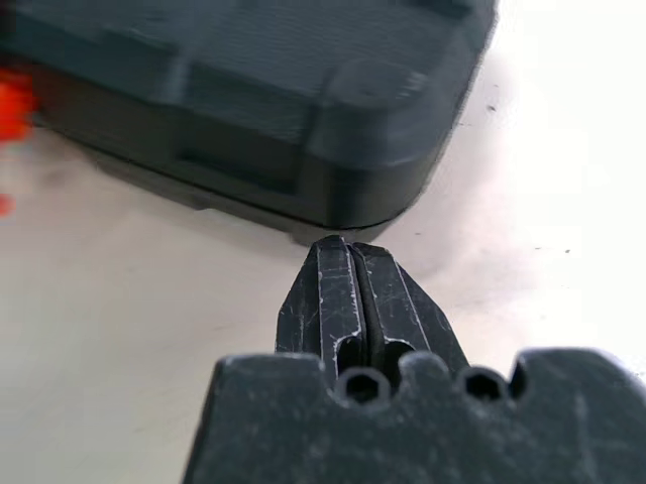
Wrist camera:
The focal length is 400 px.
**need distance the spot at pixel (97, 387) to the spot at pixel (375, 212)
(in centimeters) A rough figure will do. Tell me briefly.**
10 centimetres or so.

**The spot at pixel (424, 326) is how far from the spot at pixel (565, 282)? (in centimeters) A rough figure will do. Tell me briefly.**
Roughly 11 centimetres in a straight line.

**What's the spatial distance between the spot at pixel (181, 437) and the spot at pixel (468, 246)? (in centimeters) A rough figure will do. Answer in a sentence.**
It's about 12 centimetres.

